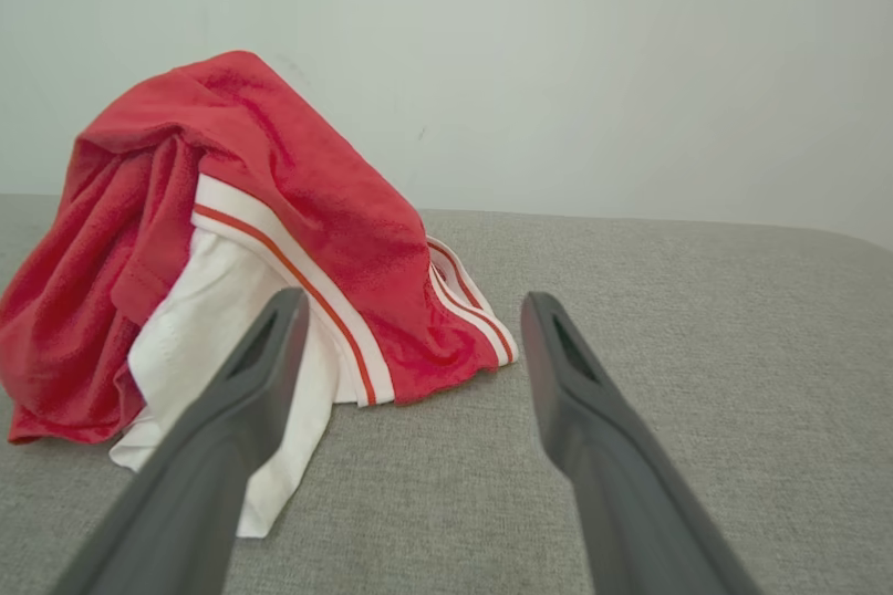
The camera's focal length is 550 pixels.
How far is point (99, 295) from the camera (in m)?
0.20
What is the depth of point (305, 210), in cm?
22.1
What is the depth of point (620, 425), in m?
0.08
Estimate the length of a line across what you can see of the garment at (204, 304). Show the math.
Physical size ≈ 17.5 cm
Edges: (11, 438), (384, 181)
Apparent size = √((384 − 11)² + (438 − 181)²) = 453 px
